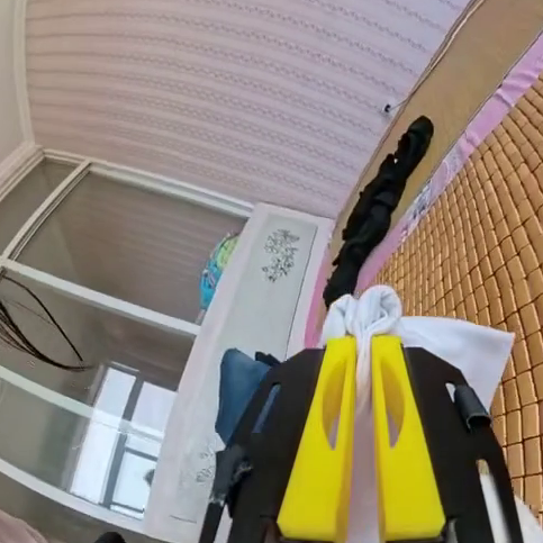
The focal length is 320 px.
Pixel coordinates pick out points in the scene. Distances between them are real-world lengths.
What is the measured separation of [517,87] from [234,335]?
136.3cm

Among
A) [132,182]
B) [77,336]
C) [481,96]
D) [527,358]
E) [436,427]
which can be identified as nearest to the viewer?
[436,427]

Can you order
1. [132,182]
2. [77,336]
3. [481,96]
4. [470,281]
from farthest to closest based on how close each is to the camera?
[132,182] > [77,336] > [481,96] > [470,281]

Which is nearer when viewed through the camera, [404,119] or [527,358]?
[527,358]

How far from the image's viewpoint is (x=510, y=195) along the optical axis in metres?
0.375

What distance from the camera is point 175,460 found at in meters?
1.089

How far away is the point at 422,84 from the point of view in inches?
43.85

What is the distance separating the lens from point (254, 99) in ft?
5.172

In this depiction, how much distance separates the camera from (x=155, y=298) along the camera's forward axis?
69.85 inches

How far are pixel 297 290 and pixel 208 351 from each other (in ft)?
1.762

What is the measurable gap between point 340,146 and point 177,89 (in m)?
0.949

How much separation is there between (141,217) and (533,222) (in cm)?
210.6

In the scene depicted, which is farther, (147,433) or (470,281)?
(147,433)

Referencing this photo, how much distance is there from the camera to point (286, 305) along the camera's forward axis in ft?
5.122

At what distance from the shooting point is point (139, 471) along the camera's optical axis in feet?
3.880

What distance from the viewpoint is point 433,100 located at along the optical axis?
0.898 metres

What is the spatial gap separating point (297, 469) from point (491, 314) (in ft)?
1.261

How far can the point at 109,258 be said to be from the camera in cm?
183.6

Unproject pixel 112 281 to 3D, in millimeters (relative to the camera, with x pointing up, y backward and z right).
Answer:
(-25, -1756, -914)

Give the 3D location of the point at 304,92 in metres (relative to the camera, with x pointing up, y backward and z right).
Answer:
(0.889, -1.472, 0.114)

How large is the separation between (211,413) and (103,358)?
0.680 meters

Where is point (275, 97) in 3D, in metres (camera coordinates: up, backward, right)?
(0.887, -1.534, -0.019)

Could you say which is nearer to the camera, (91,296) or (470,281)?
(470,281)
